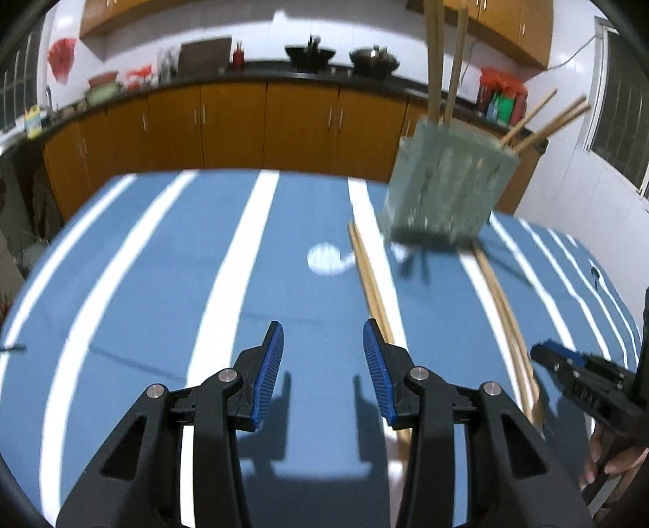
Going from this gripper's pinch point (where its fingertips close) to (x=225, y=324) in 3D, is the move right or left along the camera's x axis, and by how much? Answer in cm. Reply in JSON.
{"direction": "left", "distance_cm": 7.5}

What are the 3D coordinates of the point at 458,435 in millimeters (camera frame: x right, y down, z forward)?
(97, 124, 130)

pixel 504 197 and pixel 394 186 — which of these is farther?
pixel 504 197

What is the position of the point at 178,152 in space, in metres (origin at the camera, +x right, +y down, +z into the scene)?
(-0.889, -0.679, 1.241)

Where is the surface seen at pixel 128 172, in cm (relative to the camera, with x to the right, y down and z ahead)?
(-135.5, -63.4, 126.2)

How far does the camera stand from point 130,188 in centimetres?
30.0

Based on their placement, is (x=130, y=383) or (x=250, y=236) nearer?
(x=130, y=383)

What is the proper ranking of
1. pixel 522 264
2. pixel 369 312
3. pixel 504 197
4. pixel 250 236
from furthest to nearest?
pixel 504 197, pixel 522 264, pixel 250 236, pixel 369 312

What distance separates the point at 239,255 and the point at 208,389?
0.580 feet

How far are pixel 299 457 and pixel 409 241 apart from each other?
24.4 cm

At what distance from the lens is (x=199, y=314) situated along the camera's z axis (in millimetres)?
178

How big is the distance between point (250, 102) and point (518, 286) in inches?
54.14

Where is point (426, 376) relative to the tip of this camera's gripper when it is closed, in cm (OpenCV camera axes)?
(3.5, 0.4, -5.6)

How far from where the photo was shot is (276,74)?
99.4 centimetres

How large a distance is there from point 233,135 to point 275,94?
13.01 inches

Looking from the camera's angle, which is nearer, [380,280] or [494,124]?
[380,280]

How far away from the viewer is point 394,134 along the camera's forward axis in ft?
4.085

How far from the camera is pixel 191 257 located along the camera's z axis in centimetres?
21.9

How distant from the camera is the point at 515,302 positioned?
23.4cm

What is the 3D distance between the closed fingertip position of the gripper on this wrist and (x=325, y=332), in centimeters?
5.8

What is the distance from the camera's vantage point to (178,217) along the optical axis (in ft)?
0.849

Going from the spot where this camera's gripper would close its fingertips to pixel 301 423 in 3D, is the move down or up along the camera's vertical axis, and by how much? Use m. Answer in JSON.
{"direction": "down", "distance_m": 0.065}

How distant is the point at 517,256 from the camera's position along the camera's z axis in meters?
0.311

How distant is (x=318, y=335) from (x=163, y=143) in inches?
63.35

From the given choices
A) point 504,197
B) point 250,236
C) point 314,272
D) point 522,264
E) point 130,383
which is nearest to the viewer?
point 130,383

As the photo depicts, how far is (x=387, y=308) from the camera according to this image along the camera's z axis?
8.25 inches

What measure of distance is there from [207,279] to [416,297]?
19.1cm
